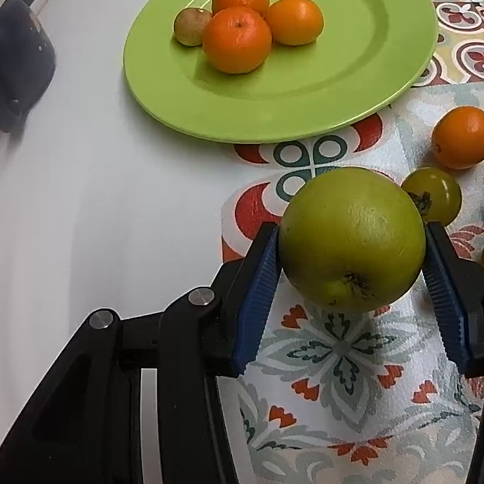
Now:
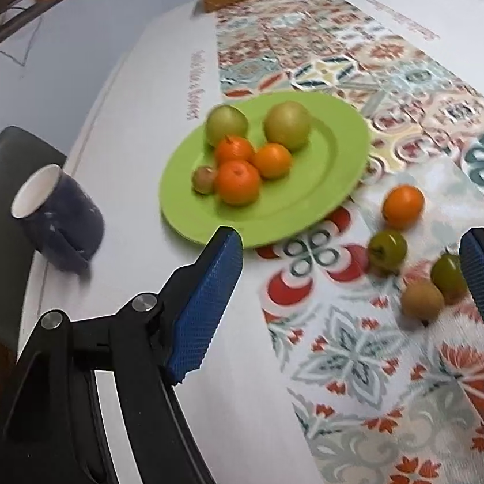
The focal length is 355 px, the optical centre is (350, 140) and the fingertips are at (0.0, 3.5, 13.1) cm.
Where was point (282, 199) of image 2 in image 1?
[293, 79]
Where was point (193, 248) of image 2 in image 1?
[152, 123]
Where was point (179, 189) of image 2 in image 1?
[155, 38]
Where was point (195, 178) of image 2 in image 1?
[179, 22]
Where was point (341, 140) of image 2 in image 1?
[395, 18]
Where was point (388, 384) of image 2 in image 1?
[379, 399]
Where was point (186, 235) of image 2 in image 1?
[146, 107]
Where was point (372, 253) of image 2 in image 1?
[410, 198]
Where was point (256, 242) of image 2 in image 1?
[239, 136]
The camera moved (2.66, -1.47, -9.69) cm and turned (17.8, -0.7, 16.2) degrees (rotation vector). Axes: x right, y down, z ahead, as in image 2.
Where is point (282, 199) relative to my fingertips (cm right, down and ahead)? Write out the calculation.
In image 1: (293, 79)
Lens distortion: too large to triangulate
Estimated depth ≈ 30.9 cm
Right of the camera ≈ -6.1 cm
Down from the camera ≈ 5.3 cm
From the fingertips = (right, down, depth) - fingertips = (-6.1, 5.3, 30.9) - (0.0, 3.5, 13.1) = (-6.1, 1.8, 17.8) cm
Between the fingers? no
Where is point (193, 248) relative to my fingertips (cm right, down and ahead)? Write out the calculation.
In image 1: (152, 123)
Lens distortion: too large to triangulate
Estimated depth ≈ 28.6 cm
Right of the camera ≈ -14.2 cm
Down from the camera ≈ 9.7 cm
From the fingertips = (right, down, depth) - fingertips = (-14.2, 9.7, 28.6) - (0.0, 3.5, 13.1) = (-14.2, 6.2, 15.5) cm
Between the fingers? no
